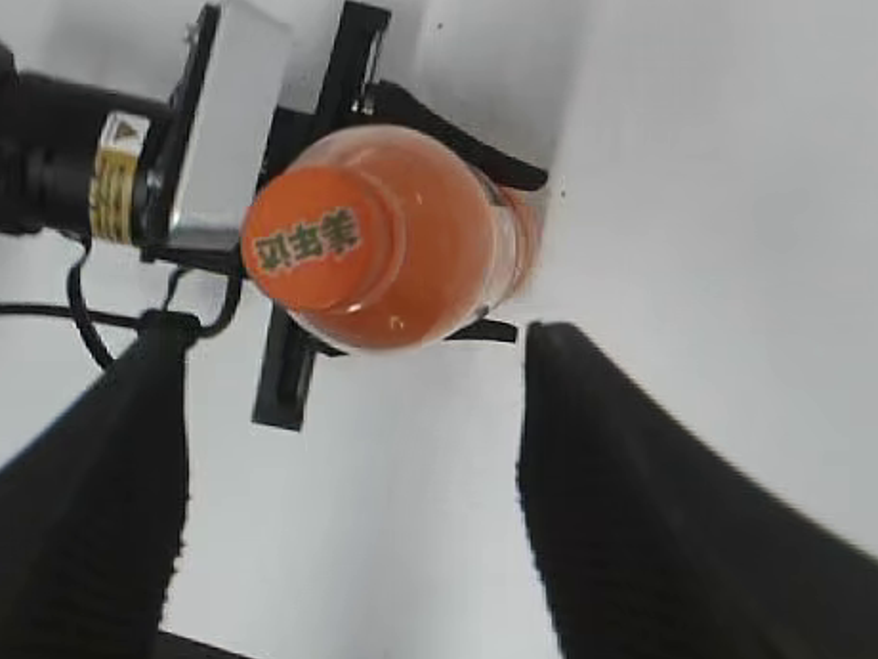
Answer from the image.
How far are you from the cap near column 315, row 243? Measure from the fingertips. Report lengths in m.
0.070
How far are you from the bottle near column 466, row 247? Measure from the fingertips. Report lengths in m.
0.105
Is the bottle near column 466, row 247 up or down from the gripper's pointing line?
down
